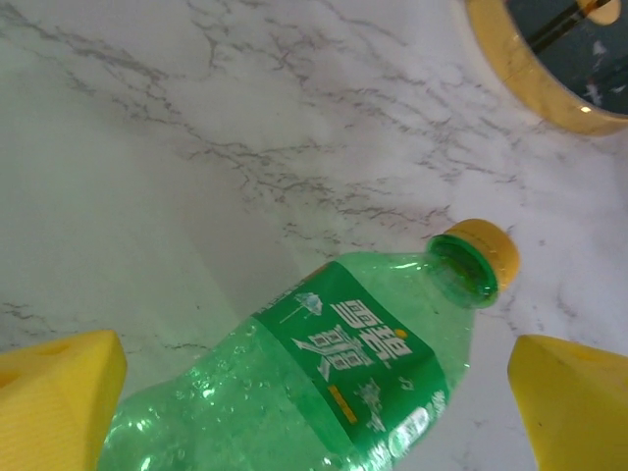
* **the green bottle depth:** 3.8 inches
